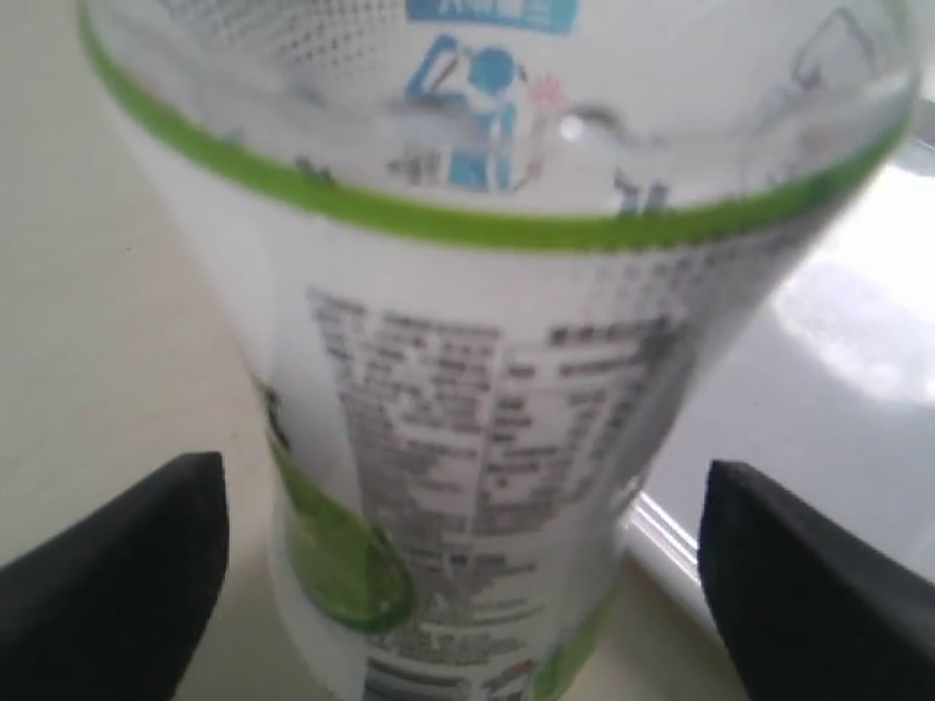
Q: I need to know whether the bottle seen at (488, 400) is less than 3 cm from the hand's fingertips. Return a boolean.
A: false
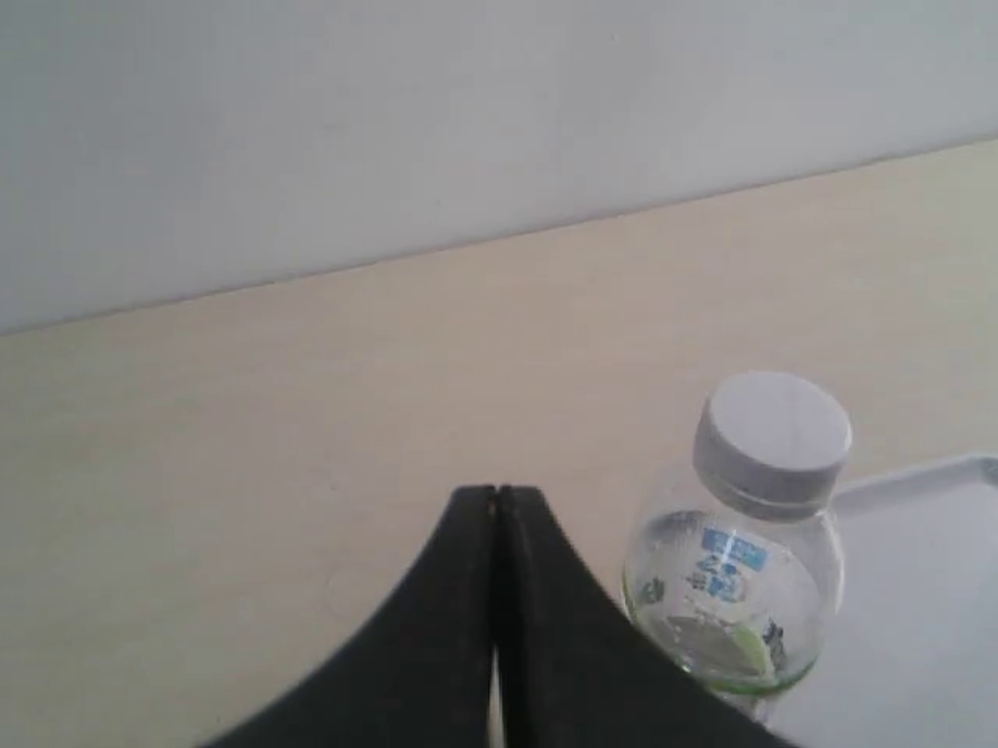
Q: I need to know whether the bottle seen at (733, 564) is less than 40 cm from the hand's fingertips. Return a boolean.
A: true
